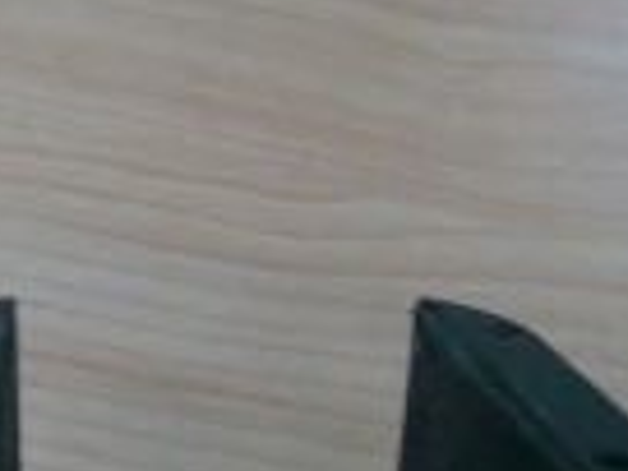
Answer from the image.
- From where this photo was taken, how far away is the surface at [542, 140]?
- 217mm
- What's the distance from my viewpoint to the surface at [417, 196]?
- 201mm
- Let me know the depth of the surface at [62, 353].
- 165mm
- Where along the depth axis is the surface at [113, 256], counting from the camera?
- 182mm
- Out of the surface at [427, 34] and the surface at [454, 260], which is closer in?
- The surface at [454, 260]
